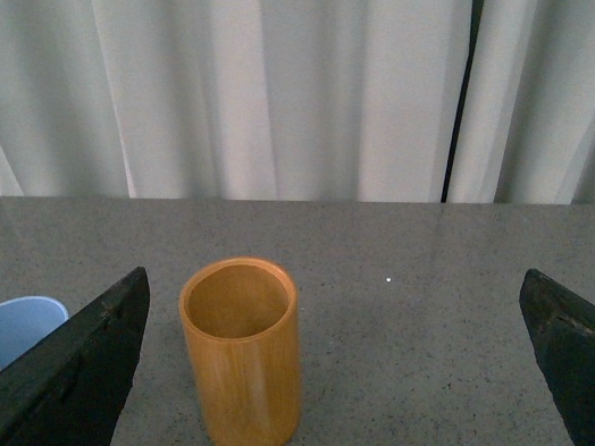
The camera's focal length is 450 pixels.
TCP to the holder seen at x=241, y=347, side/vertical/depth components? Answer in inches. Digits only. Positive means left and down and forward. [+1.5, +6.1, +4.3]
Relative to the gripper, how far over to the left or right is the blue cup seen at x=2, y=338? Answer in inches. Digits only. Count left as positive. +8.7
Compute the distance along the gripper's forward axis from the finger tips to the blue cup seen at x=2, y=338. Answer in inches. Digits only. 6.0
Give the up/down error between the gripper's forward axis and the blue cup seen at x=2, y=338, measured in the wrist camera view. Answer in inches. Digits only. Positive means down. +7.9
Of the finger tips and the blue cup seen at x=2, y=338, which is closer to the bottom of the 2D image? the blue cup seen at x=2, y=338
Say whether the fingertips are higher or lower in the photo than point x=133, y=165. lower
